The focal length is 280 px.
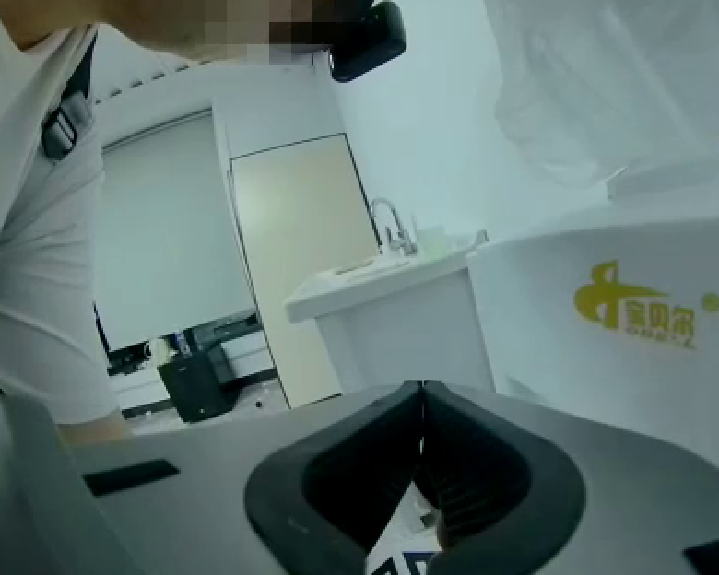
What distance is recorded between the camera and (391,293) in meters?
0.626

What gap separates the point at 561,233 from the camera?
97 mm

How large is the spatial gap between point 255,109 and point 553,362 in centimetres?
275.5

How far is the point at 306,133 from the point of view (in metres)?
2.152

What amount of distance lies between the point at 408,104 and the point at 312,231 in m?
1.158

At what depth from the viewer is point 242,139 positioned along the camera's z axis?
7.040 ft

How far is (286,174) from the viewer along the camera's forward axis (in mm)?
1851

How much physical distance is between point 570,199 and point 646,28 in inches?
14.35

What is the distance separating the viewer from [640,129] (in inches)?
3.43

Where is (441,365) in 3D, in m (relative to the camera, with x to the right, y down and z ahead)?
(0.202, 0.204, 0.688)

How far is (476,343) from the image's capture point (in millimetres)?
701

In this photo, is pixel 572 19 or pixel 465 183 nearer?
pixel 572 19

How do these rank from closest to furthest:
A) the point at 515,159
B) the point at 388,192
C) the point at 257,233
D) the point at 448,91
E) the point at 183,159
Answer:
the point at 515,159, the point at 448,91, the point at 388,192, the point at 257,233, the point at 183,159

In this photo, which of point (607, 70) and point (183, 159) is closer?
point (607, 70)

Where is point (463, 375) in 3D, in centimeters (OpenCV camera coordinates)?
(27.0, 24.2, 70.8)

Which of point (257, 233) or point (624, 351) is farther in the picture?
point (257, 233)

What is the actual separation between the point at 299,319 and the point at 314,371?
4.281 feet

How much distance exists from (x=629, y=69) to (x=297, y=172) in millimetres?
1999

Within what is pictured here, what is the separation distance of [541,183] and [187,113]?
9.943 ft

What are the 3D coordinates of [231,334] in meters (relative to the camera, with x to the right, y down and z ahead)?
(-1.182, 0.445, 2.575)

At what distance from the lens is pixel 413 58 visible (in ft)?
2.141

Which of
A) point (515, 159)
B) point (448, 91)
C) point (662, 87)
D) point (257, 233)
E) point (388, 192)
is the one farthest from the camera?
point (257, 233)

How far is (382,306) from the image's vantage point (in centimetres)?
62.8
